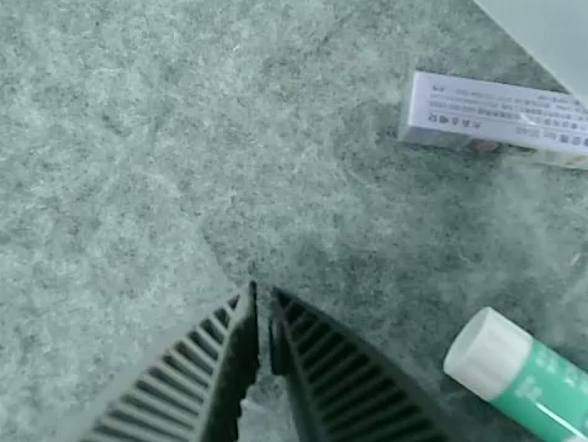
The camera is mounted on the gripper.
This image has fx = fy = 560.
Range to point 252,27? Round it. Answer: 0.17 meters
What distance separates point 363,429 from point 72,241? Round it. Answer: 0.11 meters
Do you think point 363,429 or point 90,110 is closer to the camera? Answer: Point 363,429
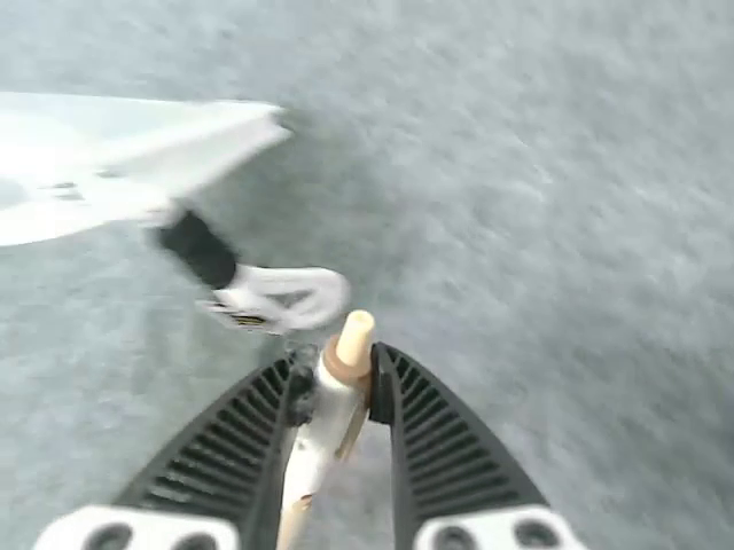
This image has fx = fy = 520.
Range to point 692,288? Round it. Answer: 0.24 meters
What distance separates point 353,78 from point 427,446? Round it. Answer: 0.28 meters
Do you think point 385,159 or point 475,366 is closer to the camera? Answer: Point 475,366
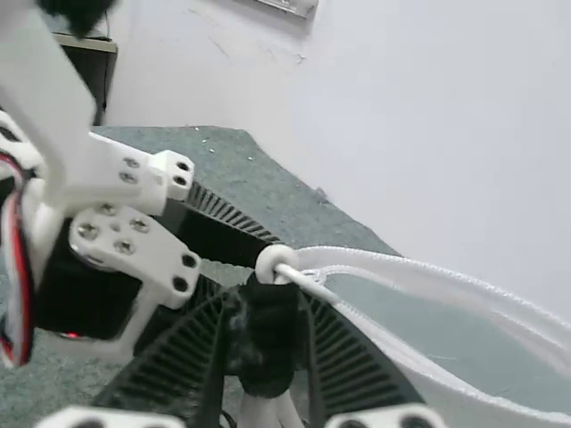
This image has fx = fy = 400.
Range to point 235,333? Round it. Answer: 0.11 meters
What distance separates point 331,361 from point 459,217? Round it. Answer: 0.45 meters
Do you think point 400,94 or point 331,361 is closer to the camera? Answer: Point 331,361
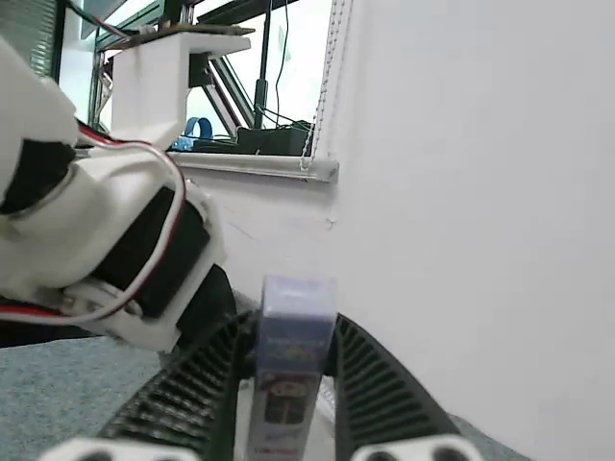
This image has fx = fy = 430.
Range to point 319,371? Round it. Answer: 0.12 meters
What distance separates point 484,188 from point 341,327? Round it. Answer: 0.40 meters
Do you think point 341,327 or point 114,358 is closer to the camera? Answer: Point 341,327
